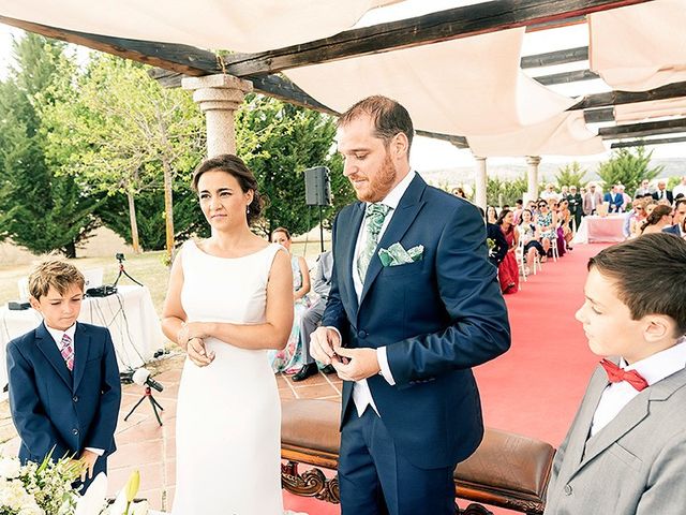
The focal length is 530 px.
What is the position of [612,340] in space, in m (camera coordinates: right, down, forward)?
(0.67, 0.21, 1.32)

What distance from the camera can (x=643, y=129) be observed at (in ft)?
39.5

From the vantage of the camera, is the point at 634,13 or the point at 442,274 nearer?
the point at 442,274

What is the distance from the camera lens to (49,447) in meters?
2.20

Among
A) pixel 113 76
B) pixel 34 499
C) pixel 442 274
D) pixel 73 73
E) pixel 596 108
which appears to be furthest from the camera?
pixel 73 73

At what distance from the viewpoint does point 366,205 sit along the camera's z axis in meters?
1.87

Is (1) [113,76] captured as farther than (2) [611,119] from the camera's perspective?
Yes

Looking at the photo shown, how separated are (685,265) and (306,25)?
8.45 feet

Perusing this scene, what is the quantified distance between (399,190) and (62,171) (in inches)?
689

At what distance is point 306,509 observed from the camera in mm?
3057

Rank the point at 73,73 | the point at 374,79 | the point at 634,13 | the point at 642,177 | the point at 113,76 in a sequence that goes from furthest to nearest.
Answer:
the point at 642,177, the point at 73,73, the point at 113,76, the point at 374,79, the point at 634,13

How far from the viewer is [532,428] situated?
397 cm

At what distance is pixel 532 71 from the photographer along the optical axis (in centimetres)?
805

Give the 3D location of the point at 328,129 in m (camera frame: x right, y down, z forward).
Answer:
(-0.55, -4.85, 20.12)

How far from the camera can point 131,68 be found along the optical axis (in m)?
12.4

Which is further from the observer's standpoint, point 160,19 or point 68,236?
point 68,236

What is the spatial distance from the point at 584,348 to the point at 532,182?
42.4ft

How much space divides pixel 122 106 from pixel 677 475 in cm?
1325

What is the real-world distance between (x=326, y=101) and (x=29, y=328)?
3671 millimetres

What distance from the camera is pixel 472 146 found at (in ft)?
34.9

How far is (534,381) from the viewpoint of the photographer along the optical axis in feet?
16.5

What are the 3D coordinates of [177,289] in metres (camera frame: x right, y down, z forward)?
(-0.73, 0.14, 2.35)

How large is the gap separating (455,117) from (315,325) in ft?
9.36
